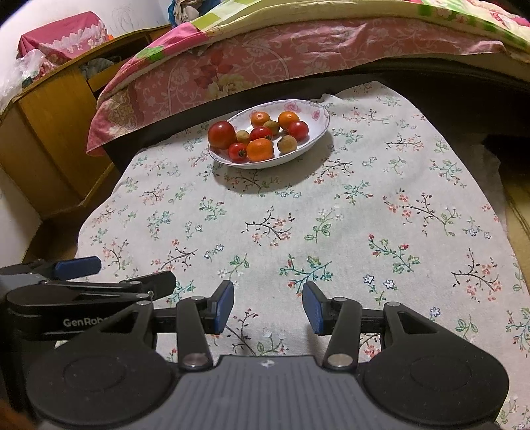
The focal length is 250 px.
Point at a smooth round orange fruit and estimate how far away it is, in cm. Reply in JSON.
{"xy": [260, 150], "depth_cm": 31.2}
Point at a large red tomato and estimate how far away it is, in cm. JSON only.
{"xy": [221, 133], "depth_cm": 32.6}
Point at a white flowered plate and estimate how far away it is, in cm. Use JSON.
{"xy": [310, 112], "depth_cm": 35.6}
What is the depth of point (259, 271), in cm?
23.2
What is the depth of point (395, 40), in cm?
31.0
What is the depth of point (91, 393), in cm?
3.5
